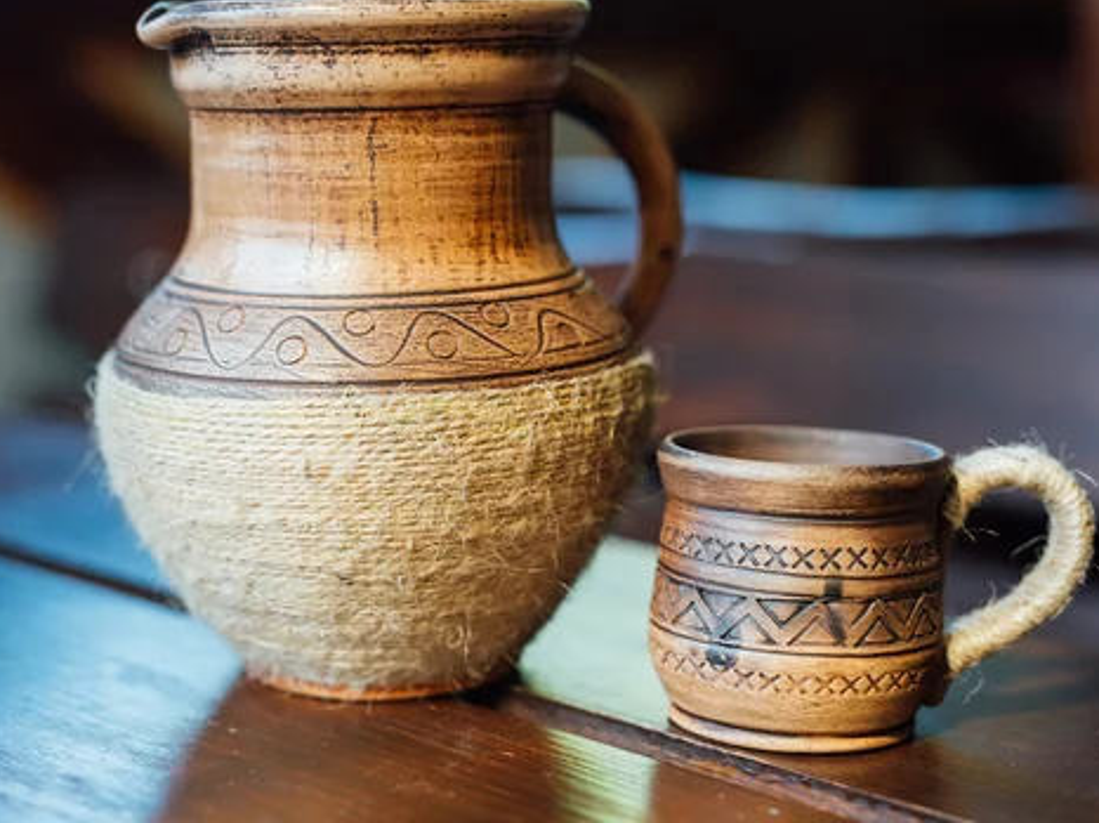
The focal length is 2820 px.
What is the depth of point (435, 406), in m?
0.844
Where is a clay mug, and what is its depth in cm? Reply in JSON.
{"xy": [833, 581], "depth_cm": 82.3}
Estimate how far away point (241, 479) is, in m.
0.853
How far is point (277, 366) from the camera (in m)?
0.849
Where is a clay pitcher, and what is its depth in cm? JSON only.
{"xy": [385, 324], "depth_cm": 85.1}
